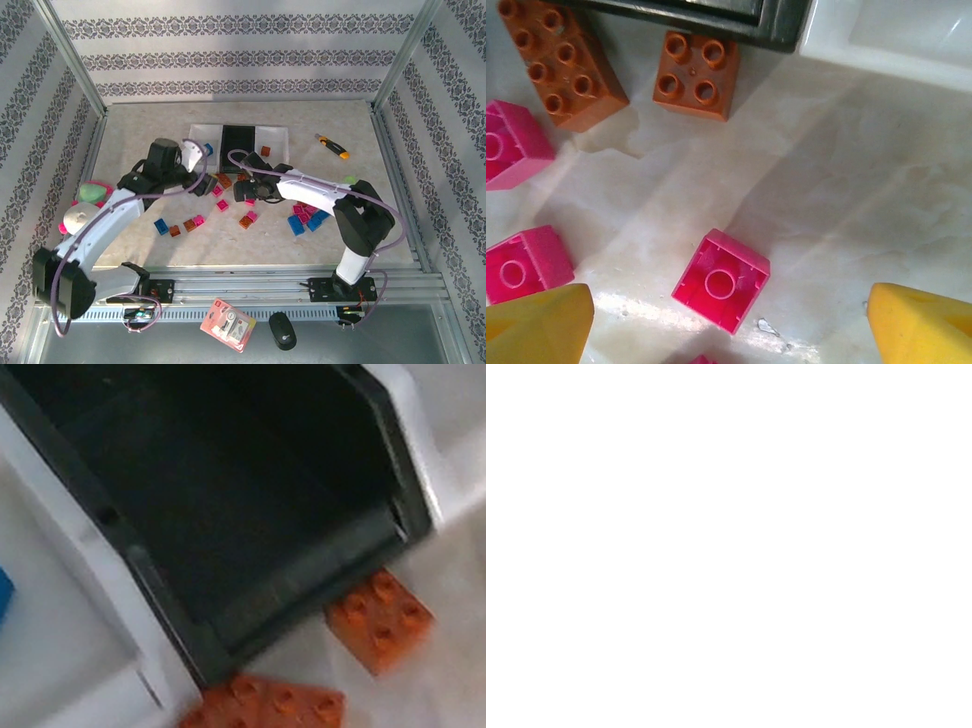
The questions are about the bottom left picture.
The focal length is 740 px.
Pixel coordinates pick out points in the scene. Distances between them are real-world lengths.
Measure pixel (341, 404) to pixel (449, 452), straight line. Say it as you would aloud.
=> Two inches.
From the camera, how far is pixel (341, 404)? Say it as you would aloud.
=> Twelve inches.
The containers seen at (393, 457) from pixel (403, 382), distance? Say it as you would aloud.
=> One inch.
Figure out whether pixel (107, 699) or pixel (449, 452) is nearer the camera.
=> Pixel (107, 699).
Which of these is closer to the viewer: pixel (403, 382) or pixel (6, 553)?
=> Pixel (403, 382).
